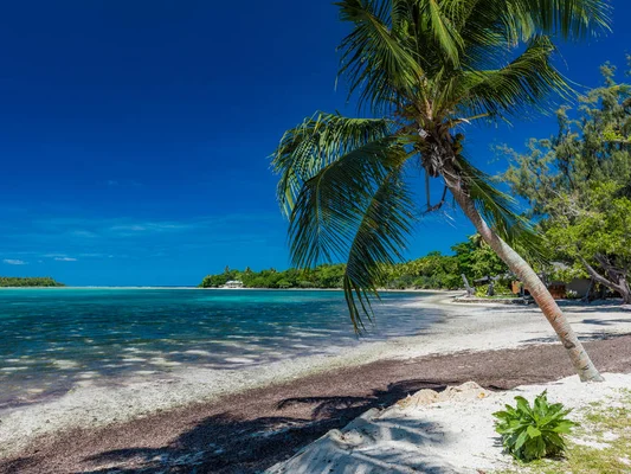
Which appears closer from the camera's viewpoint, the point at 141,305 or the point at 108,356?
the point at 108,356

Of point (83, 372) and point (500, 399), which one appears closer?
point (500, 399)

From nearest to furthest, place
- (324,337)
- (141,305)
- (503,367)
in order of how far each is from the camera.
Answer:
(503,367) < (324,337) < (141,305)

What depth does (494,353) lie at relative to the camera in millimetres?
12092

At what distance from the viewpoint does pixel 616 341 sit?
11663 millimetres

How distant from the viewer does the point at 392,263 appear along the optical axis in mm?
5071

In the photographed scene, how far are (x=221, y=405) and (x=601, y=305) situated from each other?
28.5 meters

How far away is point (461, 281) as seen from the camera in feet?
224

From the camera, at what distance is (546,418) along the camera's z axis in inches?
147

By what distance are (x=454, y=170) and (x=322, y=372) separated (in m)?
7.43

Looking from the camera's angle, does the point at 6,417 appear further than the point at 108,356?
No

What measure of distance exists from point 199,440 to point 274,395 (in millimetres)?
2874

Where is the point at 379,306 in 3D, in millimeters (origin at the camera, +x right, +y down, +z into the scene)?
(6357, 6904, 42987)

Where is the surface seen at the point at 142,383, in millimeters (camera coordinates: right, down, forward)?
(-4253, 3596, 10483)

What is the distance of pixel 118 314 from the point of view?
36.5m

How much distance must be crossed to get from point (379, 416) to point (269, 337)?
587 inches

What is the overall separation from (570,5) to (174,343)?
56.6 feet

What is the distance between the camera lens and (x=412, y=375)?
9.99 meters

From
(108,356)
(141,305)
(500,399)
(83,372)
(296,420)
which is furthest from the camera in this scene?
(141,305)

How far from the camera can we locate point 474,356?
1205 centimetres

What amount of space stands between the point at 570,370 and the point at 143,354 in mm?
12829

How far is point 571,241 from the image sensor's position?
17.2 metres

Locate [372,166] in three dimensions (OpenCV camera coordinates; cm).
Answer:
(65, -80, 492)
